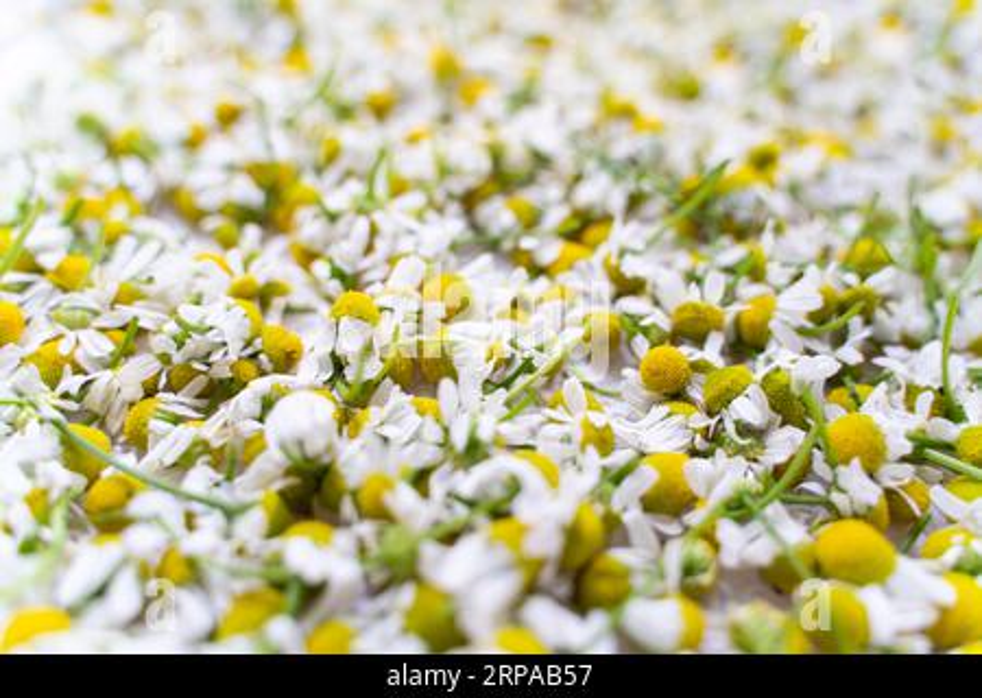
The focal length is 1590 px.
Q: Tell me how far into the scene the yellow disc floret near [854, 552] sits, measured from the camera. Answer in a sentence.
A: Along the camera's viewing axis, the yellow disc floret near [854, 552] is 14.4 centimetres out.
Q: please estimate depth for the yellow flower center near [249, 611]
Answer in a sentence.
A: The depth at the yellow flower center near [249, 611] is 13.9 centimetres.
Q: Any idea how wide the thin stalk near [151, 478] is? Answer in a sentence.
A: Width-wise, the thin stalk near [151, 478] comes in at 0.1 centimetres.
